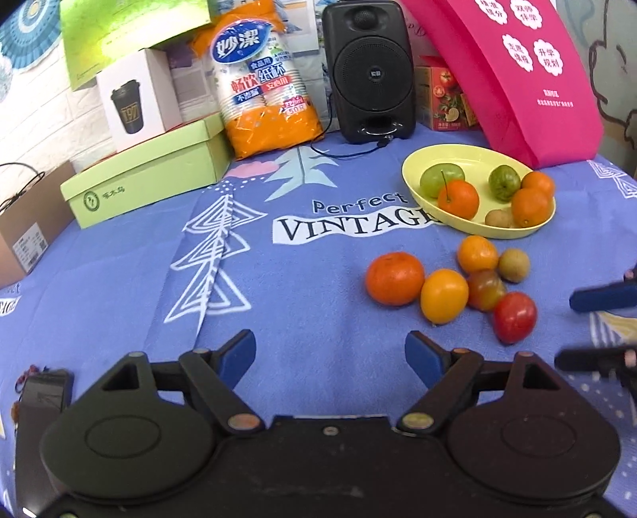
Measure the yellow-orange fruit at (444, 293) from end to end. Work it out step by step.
Real size ~ 3.6 cm
Endpoints: (444, 268), (444, 324)
Size in pixels = 324 - 268 = 56 px
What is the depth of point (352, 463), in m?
0.047
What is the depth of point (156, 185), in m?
0.367
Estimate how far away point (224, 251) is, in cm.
26.7
